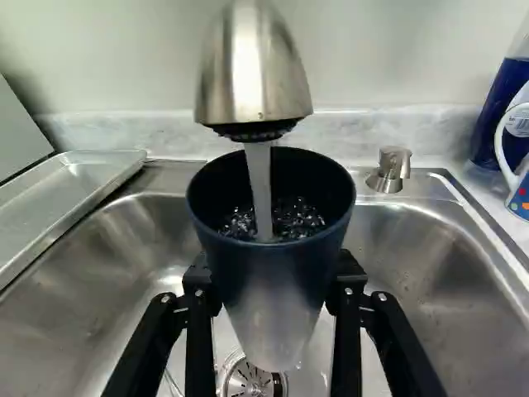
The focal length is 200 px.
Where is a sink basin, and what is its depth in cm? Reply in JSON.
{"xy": [74, 289], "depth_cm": 27.7}
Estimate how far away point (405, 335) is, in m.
0.097
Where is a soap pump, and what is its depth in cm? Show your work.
Pixel: (391, 169)
Endpoints: (381, 191), (401, 148)
Apparent size = sqrt((401 - 381)^2 + (191 - 148)^2) = 47 px
True size ≈ 6.8 cm
Depth = focal length * true size / apparent size = 200 * 6.8 / 47 = 28.9 cm
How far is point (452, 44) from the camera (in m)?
0.280
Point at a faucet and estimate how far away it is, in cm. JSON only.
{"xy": [254, 70], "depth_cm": 7.1}
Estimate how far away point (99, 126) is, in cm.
41.3
